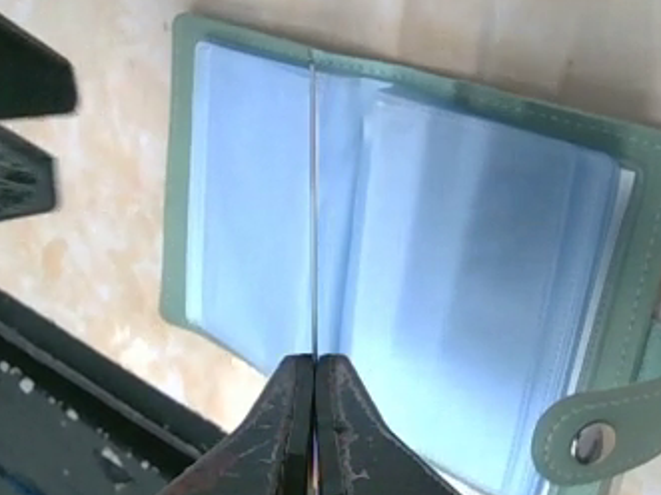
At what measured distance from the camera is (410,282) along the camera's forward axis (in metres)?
0.223

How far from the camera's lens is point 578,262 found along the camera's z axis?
191 millimetres

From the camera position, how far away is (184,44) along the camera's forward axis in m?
0.263

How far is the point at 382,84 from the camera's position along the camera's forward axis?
0.218 metres

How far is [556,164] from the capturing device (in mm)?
189

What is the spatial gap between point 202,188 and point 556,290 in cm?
12.0

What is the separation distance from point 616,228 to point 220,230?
12.7 centimetres

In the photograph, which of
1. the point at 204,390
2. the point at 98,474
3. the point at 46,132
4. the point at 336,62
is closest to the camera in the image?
the point at 336,62

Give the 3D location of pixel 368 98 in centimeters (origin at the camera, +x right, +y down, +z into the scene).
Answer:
(1.0, -3.7, 21.8)

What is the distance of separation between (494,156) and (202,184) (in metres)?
0.104

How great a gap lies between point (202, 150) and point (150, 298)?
0.074m

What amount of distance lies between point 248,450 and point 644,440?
0.110 m

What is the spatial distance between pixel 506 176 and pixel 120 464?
22.6 cm

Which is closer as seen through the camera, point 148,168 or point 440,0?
point 440,0

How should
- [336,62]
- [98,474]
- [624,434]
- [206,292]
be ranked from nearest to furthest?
[624,434]
[336,62]
[206,292]
[98,474]

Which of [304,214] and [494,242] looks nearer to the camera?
[494,242]

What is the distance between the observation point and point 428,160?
210 millimetres

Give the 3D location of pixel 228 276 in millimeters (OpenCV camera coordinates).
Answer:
(-32, 9, 270)

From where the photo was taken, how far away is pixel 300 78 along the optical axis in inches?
9.10

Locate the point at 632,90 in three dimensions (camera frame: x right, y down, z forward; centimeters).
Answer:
(6.4, -3.3, 18.3)

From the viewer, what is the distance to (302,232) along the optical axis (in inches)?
9.62

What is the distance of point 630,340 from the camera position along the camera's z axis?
0.626 feet

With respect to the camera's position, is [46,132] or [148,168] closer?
[148,168]
